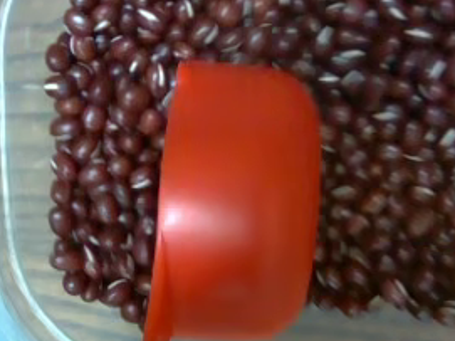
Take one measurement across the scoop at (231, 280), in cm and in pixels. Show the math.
True size ~ 3.0 cm
Endpoints: (152, 272), (306, 289)
Apparent size = sqrt((306 - 152)**2 + (289 - 272)**2) = 155 px
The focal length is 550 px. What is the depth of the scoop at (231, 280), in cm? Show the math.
Distance = focal length * true size / apparent size = 550 * 3.0 / 155 = 10.6 cm
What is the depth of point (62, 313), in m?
0.189
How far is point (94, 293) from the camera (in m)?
0.148
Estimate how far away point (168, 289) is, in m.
0.102
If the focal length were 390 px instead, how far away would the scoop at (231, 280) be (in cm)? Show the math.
Distance = focal length * true size / apparent size = 390 * 3.0 / 155 = 7.5 cm
